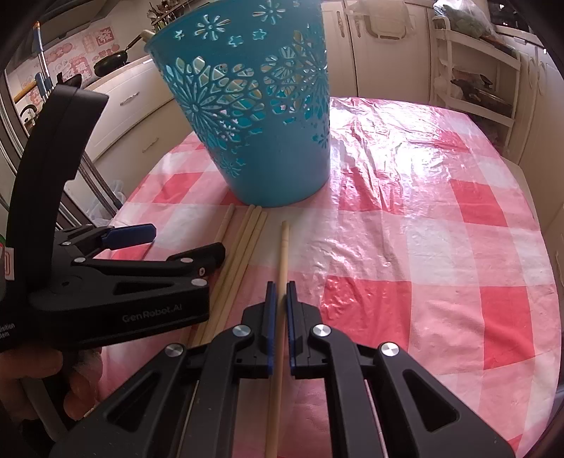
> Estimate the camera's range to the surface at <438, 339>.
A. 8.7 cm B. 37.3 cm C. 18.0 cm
A
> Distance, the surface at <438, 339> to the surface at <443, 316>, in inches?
0.6 in.
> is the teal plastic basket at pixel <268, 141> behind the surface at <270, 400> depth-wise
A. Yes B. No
A
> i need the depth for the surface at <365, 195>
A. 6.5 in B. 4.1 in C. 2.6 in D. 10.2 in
A
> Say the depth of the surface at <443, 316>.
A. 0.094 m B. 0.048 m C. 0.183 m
A
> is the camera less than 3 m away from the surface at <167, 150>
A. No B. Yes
B
